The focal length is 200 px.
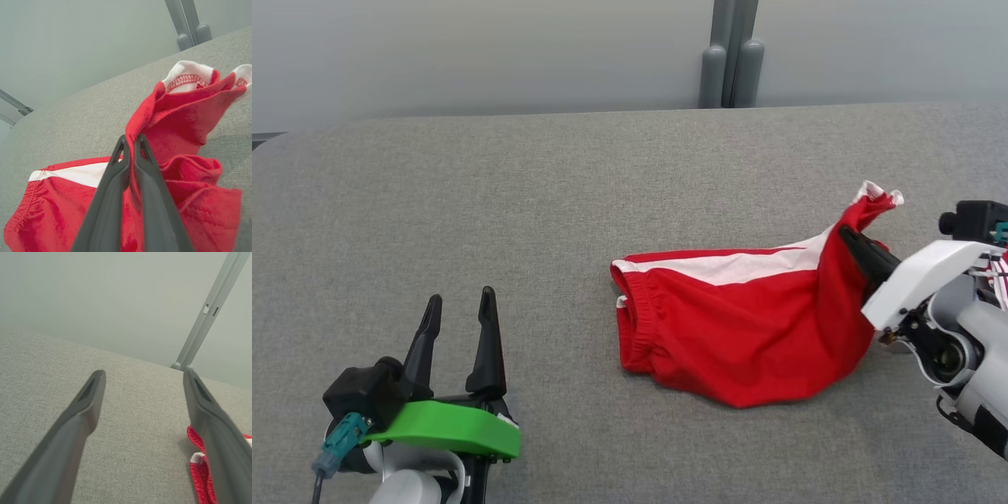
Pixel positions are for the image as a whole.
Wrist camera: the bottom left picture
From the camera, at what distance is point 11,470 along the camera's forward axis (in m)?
0.199

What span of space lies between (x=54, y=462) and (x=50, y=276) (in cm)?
71.3

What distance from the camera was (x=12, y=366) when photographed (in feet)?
1.044

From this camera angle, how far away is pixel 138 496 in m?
0.210

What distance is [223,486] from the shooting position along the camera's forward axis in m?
0.061

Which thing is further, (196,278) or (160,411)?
(196,278)

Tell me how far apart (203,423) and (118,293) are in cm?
66.2

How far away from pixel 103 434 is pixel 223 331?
68.8cm

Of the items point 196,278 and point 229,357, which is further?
point 229,357

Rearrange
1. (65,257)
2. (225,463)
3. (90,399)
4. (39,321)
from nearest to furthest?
(225,463), (90,399), (65,257), (39,321)

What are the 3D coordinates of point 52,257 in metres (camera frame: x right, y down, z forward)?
(-0.235, -0.386, 0.600)

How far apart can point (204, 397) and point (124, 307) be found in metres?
0.657

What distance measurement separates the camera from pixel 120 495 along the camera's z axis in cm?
20.6

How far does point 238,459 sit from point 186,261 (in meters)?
0.696

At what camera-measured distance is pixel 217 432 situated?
0.235 feet

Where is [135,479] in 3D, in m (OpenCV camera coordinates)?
(0.011, 0.114, 0.222)

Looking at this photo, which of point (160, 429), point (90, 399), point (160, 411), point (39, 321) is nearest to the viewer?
point (90, 399)

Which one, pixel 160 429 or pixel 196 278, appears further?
pixel 196 278

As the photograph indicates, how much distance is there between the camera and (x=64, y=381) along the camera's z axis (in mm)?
319

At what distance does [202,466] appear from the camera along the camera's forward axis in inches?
9.41

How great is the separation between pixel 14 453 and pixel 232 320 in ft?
2.595

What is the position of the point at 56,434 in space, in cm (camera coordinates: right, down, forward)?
(-2.4, 1.9, 7.1)

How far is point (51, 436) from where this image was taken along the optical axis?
7.0 cm
